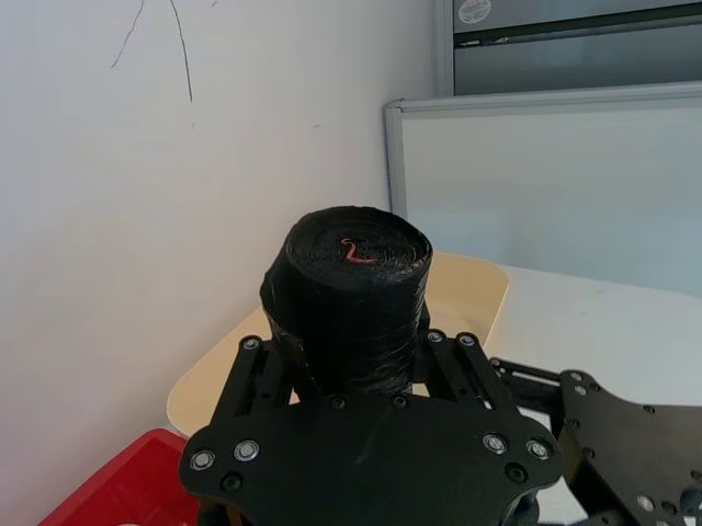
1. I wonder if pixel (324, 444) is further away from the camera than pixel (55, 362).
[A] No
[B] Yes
[A] No
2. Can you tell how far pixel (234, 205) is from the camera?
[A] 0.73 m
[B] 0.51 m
[B] 0.51 m
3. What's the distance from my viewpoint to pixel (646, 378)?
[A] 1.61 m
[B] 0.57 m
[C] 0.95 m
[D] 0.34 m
[B] 0.57 m
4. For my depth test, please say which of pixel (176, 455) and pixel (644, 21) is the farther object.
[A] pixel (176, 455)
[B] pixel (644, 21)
[B] pixel (644, 21)
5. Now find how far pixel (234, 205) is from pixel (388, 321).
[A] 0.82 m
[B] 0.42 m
[B] 0.42 m
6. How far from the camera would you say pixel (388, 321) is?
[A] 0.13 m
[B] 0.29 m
[A] 0.13 m
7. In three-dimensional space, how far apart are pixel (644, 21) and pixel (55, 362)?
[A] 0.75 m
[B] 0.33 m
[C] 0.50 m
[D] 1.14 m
[D] 1.14 m
